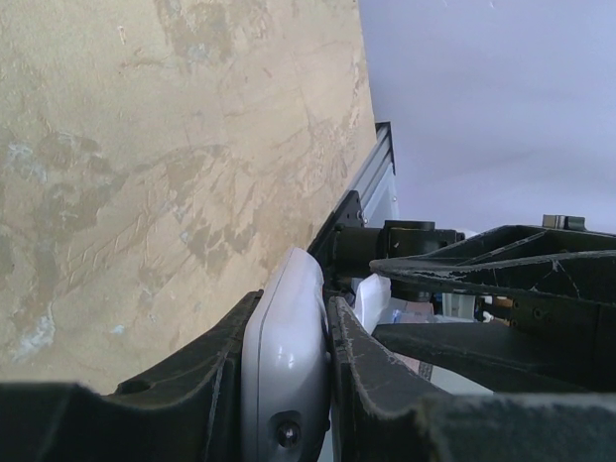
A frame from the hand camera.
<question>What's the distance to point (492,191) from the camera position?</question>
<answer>about 28.4 inches</answer>
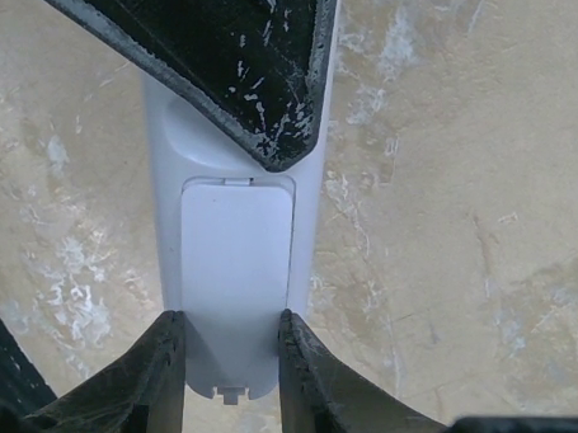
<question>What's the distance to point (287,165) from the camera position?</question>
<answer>about 4.8 inches</answer>
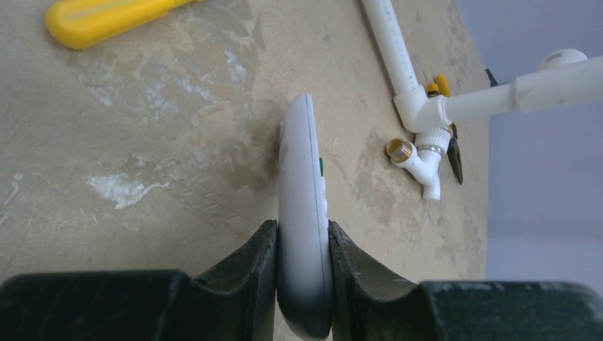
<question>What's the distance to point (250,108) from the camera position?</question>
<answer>about 8.0 inches</answer>
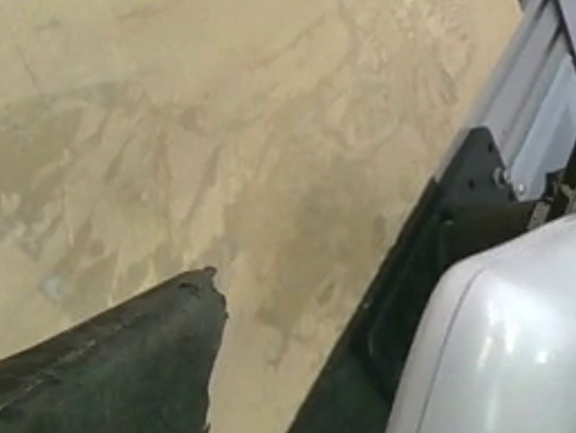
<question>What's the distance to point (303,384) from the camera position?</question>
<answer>about 17.5 inches</answer>
